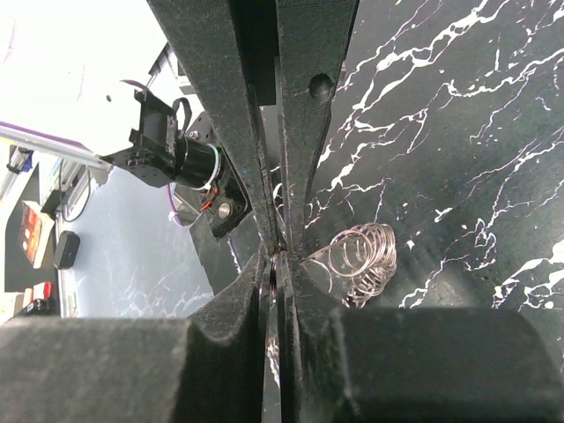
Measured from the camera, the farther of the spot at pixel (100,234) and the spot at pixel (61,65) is the spot at pixel (100,234).
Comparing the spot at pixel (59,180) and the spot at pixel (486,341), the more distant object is the spot at pixel (59,180).
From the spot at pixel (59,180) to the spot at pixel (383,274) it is 34.1 inches.
